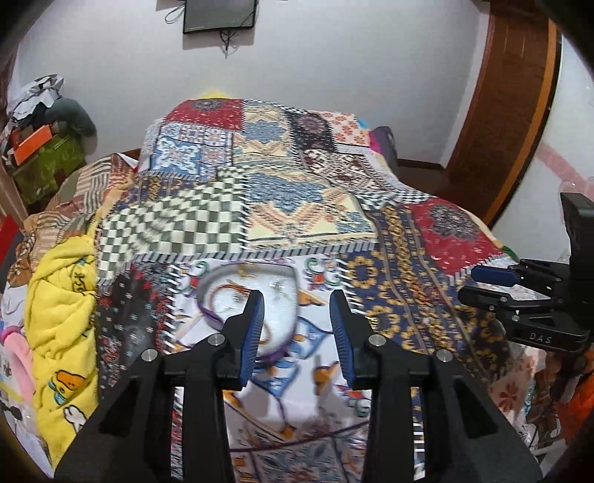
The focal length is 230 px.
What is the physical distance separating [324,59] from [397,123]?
809mm

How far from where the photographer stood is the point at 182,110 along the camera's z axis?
54.9 cm

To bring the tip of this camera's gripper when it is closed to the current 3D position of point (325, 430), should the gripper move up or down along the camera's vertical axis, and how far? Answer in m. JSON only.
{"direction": "down", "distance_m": 0.121}

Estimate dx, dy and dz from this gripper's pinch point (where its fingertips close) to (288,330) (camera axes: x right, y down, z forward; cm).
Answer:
(-0.8, 4.3, 5.3)

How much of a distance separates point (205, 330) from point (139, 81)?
1.520m

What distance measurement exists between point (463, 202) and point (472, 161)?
388mm

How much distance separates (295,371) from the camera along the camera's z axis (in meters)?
0.181

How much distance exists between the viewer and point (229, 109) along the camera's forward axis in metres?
0.623

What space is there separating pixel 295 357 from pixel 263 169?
33.3 cm

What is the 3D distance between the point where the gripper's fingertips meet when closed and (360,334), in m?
0.055

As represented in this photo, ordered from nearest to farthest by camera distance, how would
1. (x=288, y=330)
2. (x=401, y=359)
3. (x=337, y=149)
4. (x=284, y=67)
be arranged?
(x=401, y=359)
(x=288, y=330)
(x=337, y=149)
(x=284, y=67)

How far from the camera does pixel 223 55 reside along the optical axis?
950 millimetres

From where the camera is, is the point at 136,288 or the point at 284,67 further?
the point at 284,67

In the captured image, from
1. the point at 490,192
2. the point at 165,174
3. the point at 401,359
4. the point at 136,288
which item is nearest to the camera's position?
the point at 401,359

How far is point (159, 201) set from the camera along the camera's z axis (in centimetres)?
30.6

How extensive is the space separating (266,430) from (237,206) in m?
0.257

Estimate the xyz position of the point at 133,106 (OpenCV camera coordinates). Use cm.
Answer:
(-104.0, -84.2, 97.0)

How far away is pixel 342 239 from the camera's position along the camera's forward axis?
286mm

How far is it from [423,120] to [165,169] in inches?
77.47

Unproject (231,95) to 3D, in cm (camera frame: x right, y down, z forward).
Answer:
(-40.9, -88.7, 116.4)

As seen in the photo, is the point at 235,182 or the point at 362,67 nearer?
the point at 235,182

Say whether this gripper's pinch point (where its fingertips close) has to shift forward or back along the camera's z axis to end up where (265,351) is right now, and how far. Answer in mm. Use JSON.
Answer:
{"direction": "forward", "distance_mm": 38}

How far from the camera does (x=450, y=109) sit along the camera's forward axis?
1.465 m

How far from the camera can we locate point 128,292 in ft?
0.676

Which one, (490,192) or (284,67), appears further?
(490,192)

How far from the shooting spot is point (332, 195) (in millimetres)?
343

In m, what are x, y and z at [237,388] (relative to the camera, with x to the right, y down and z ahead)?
(-0.021, 0.052, 0.065)
